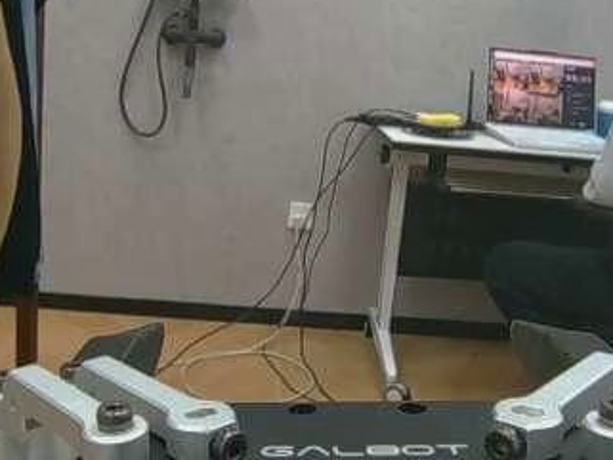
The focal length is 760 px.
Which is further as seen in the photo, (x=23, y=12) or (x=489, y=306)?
(x=489, y=306)

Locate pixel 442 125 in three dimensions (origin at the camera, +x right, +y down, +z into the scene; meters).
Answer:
(0.366, -0.285, 2.025)

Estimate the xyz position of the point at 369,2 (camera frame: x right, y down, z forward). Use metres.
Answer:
(0.192, -0.690, 2.242)

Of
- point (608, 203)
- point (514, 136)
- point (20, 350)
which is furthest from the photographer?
point (514, 136)

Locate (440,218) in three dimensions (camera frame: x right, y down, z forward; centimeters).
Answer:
(38.5, -3.6, 218.3)

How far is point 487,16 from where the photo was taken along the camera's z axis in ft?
7.44

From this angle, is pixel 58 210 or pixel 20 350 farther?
pixel 58 210

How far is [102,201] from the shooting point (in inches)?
93.38

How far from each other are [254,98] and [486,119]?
0.72 metres

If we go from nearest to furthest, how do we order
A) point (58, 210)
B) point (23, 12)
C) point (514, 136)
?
point (23, 12)
point (514, 136)
point (58, 210)

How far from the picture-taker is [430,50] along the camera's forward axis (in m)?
2.29

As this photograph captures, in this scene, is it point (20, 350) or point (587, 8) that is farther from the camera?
point (587, 8)

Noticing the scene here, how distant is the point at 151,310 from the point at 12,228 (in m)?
1.43

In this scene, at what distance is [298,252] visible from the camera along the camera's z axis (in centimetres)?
243.9

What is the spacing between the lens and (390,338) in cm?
224.7

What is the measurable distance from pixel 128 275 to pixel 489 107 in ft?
4.05

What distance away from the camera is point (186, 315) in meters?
2.48

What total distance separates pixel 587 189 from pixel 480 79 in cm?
90.7

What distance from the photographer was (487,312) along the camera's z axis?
97.40 inches

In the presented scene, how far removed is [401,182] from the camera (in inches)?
84.35

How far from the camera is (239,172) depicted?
2.37m

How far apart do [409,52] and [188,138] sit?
2.405ft

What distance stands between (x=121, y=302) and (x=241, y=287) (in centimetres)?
38.9
